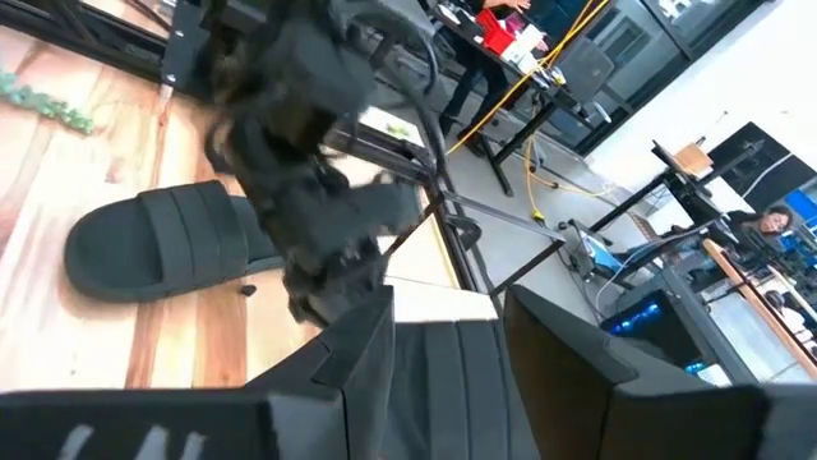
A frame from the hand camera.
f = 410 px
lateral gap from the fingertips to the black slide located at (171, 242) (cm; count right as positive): -21
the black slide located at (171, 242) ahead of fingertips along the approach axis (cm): 21
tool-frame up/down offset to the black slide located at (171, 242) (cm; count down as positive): 7
